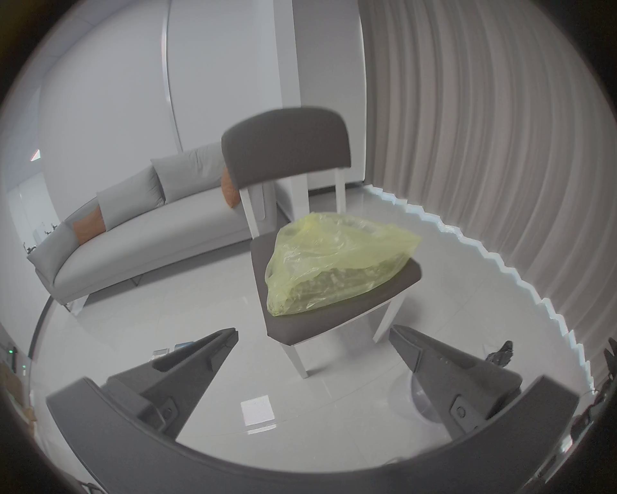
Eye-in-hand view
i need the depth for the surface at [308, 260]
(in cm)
I'd estimate 27.7 cm.

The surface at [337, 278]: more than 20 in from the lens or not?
Nope.

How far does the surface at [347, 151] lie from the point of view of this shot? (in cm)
It's 49.0 cm away.

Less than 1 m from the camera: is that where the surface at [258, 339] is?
Yep.

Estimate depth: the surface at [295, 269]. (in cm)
Estimated at 27.6 cm.

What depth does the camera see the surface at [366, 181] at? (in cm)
Its depth is about 208.7 cm.

